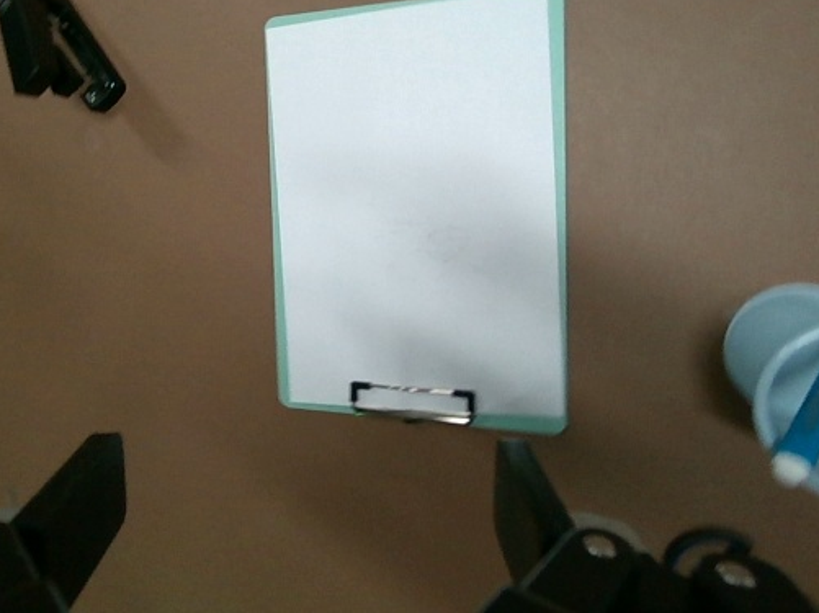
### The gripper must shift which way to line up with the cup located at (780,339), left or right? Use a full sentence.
Measured against the claw, the cup located at (780,339) lies right.

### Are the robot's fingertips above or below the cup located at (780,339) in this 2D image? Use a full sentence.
The robot's fingertips appear below the cup located at (780,339) in the 2D image.

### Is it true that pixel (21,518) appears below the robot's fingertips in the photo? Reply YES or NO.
YES.

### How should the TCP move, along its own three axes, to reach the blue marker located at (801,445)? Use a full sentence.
The hand-frame displacement from the fingertips to the blue marker located at (801,445) is 227 mm right, 64 mm down and 131 mm forward.

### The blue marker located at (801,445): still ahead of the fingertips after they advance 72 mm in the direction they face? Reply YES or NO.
YES

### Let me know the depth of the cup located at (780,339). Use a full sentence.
In camera coordinates, the cup located at (780,339) has a depth of 323 mm.

